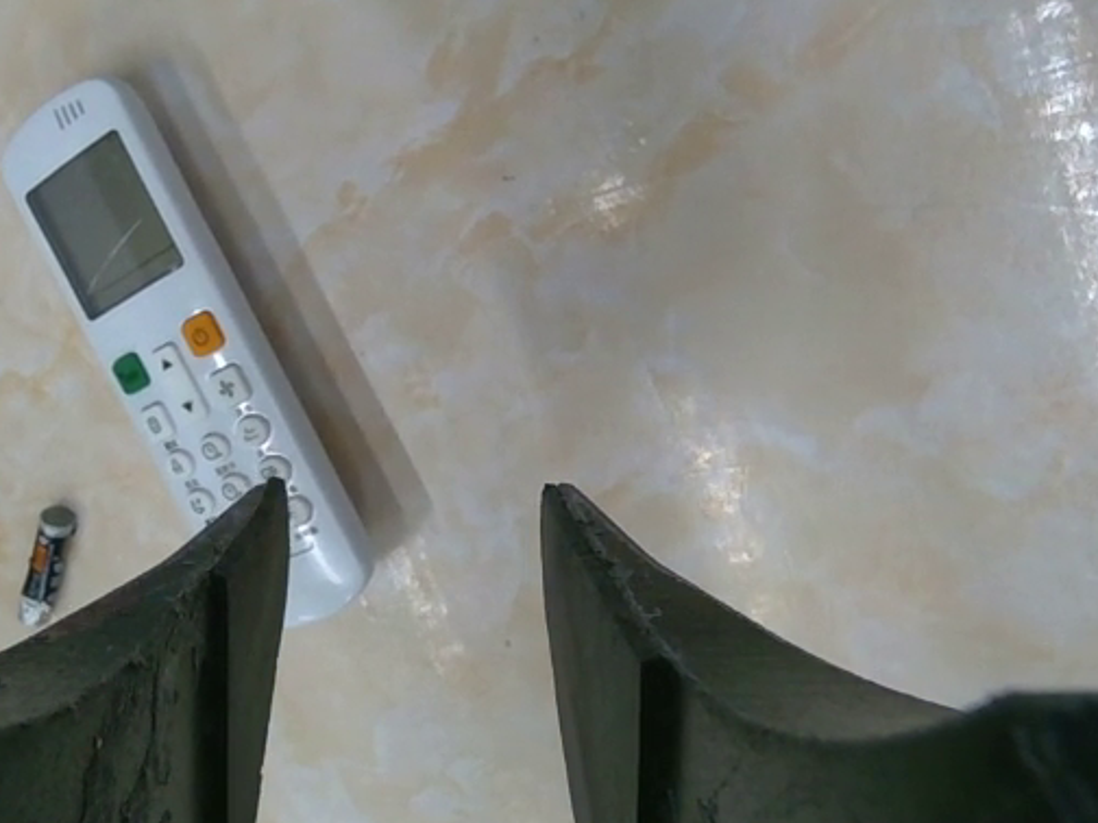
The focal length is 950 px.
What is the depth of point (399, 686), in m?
0.265
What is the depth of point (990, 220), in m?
0.182
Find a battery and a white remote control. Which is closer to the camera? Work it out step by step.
Battery: at (55, 532), depth ~ 28.7 cm
White remote control: at (88, 166), depth ~ 22.8 cm
Depths: 22.8 < 28.7
Answer: white remote control
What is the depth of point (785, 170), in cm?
19.3
